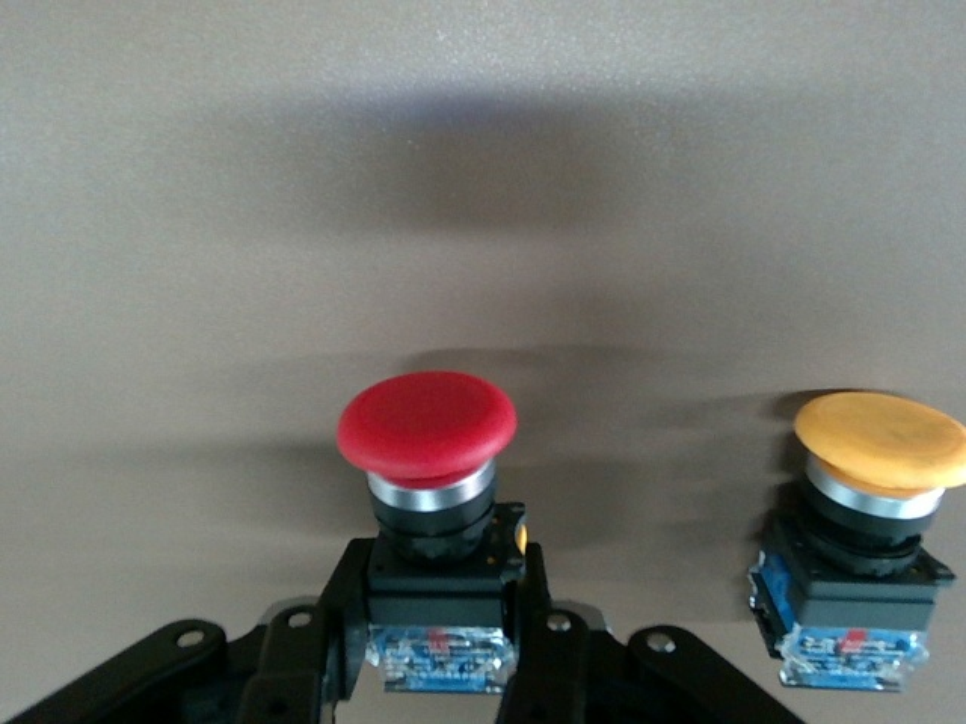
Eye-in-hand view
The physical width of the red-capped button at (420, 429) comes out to 3.8 cm.
